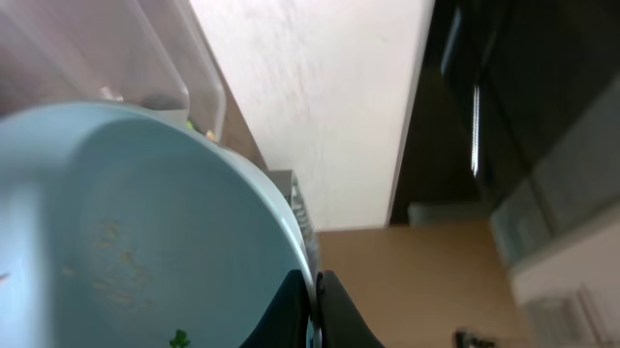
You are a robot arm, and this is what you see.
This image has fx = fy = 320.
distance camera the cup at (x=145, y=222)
13.8 cm from the camera.
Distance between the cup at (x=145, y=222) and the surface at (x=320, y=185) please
Estimated: 83.5 cm.
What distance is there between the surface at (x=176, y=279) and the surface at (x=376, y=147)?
I'd say 71.6 cm.
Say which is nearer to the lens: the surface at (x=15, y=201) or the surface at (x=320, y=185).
The surface at (x=15, y=201) is nearer the lens.
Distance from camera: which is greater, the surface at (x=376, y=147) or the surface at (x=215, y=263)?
the surface at (x=376, y=147)
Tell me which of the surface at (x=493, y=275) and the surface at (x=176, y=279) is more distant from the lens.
The surface at (x=493, y=275), by depth.
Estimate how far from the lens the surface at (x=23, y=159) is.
Roughly 11.0 cm from the viewpoint.
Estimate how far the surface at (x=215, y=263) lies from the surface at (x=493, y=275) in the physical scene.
I'd say 124.7 cm.
